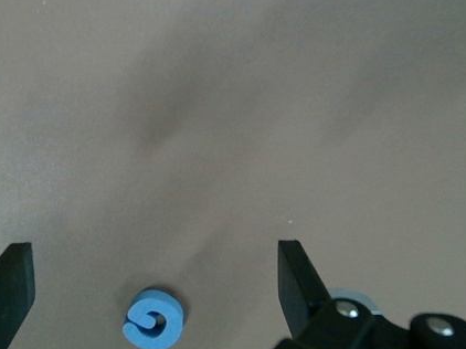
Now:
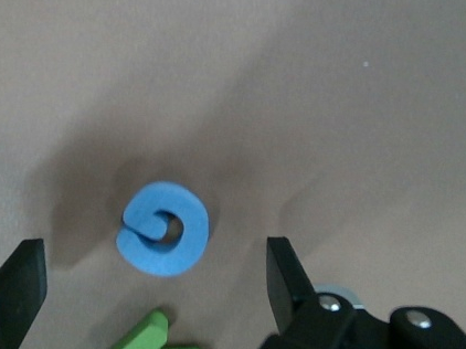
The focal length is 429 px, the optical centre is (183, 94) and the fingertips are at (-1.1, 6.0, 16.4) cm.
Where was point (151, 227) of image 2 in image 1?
[145, 321]
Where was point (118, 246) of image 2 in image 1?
[123, 332]
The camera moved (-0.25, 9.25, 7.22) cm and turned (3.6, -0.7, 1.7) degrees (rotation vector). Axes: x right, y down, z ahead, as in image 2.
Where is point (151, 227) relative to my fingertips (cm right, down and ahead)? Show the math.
Same point in image 1: (145, 321)
Lens distortion: small
With the camera's turn undone = (145, 321) rotated by (-3.6, 0.7, -1.7) degrees = (156, 358)
Parallax in y = 358 − 227 = 131 px
Pixels from centre = 358 − 94 = 264 px
Depth = (focal length × move down − pixels from centre × move ahead) ÷ parallax = (429 × 9.25 − 264 × 7.22) ÷ 131 = (3968.25 − 1906.08) ÷ 131 = 2062.17 ÷ 131 = 15.7 cm
Right of the camera = (x − centre x) × depth ÷ focal length = (151 − 183) × 15.7 ÷ 429 = -1.2 cm
Down from the camera = (y − centre y) × depth ÷ focal length = (227 − 94) × 15.7 ÷ 429 = 4.9 cm
Offset = (right, down, depth) − fingertips = (-1.2, 4.9, 15.7) − (-1.1, 6.0, 16.4) = (-0.1, -1.1, -0.7) cm
Is that point where the fingertips would close? maybe
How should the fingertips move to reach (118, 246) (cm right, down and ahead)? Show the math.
Same point in image 1: (123, 332)
Lens distortion: small
With the camera's turn undone = (123, 332) rotated by (-3.6, 0.7, -1.7) degrees = (134, 370)
Parallax in y = 370 − 246 = 124 px
Pixels from centre = 370 − 94 = 276 px
Depth = (focal length × move down − pixels from centre × move ahead) ÷ parallax = (429 × 9.25 − 276 × 7.22) ÷ 124 = (3968.25 − 1992.72) ÷ 124 = 1975.53 ÷ 124 = 15.9 cm
Right of the camera = (x − centre x) × depth ÷ focal length = (118 − 183) × 15.9 ÷ 429 = -2.4 cm
Down from the camera = (y − centre y) × depth ÷ focal length = (246 − 94) × 15.9 ÷ 429 = 5.6 cm
Offset = (right, down, depth) − fingertips = (-2.4, 5.6, 15.9) − (-1.1, 6.0, 16.4) = (-1.3, -0.4, -0.5) cm
Is that point where the fingertips would close? yes
